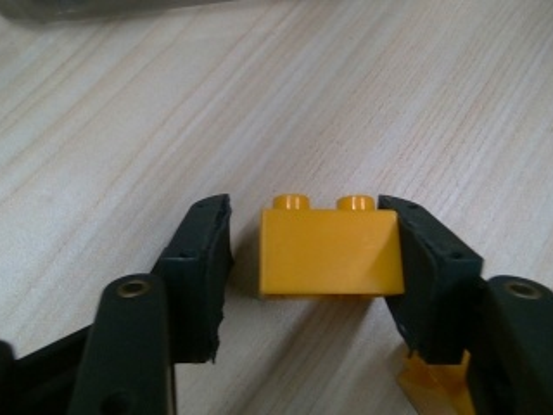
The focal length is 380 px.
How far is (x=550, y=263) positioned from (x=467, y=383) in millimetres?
73

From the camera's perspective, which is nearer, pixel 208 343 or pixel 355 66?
pixel 208 343

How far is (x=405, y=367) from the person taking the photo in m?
0.107

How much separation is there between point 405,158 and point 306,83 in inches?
1.68

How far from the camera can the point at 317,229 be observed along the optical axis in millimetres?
81

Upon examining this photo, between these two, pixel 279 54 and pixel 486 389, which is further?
pixel 279 54

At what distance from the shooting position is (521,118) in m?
0.134

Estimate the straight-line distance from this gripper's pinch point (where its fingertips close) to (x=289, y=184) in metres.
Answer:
0.018

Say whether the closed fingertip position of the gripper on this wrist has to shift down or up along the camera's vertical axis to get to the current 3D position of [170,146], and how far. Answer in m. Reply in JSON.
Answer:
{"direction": "up", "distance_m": 0.028}

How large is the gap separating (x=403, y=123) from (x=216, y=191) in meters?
0.068

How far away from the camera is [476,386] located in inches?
2.65

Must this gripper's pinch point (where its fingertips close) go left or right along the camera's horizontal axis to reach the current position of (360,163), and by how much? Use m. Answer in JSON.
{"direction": "right", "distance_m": 0.020}

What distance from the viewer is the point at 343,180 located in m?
0.123

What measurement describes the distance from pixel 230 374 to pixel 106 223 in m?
0.058

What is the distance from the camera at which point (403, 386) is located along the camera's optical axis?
0.341ft

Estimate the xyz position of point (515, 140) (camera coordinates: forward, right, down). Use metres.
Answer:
(0.131, 0.083, -0.023)

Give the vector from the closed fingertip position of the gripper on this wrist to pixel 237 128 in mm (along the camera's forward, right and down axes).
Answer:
(13, -21, -34)

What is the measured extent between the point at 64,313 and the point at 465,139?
5.50 inches

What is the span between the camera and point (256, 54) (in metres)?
0.135

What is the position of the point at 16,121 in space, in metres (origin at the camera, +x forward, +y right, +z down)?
(0.122, -0.086, -0.028)

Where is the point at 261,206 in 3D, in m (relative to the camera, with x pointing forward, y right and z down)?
(0.119, -0.005, 0.000)

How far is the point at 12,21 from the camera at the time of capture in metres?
0.133

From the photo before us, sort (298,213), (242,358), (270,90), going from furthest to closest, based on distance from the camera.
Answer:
(270,90)
(242,358)
(298,213)

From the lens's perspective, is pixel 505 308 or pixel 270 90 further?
pixel 270 90

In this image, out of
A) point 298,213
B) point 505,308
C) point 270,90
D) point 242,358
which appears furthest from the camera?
point 270,90

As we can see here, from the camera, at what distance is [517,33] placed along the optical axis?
0.144m
